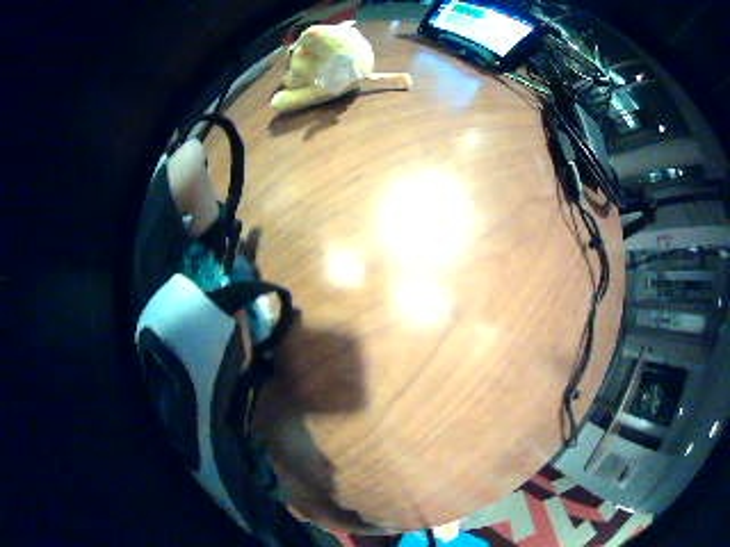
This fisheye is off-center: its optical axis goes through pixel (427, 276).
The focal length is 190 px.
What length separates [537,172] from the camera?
0.379 ft

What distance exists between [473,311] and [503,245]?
4.1 centimetres

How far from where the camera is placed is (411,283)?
84mm

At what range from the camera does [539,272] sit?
108 mm

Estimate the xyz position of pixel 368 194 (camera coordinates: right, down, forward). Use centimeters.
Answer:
(-2.8, -3.8, 8.0)

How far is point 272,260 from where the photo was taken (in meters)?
0.07

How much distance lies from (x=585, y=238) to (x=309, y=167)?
216 mm

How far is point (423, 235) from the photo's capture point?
0.282ft

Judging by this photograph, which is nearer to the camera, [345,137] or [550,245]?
[345,137]

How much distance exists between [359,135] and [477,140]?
2.99 inches

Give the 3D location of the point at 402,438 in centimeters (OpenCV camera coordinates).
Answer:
(-1.4, 9.2, 7.8)

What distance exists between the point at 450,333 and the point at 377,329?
3.5 cm

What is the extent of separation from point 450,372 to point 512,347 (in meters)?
0.04

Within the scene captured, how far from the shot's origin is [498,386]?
3.83 inches

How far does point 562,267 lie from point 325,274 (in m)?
0.15

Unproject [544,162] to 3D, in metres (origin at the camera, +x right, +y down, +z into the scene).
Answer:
(0.099, -0.097, 0.120)

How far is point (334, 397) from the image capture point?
6.9 cm

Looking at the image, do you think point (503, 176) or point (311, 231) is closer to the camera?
point (311, 231)

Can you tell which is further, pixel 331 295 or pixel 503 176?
pixel 503 176

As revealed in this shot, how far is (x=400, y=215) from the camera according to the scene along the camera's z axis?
8.3 cm

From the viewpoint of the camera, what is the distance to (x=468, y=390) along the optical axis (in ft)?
0.30
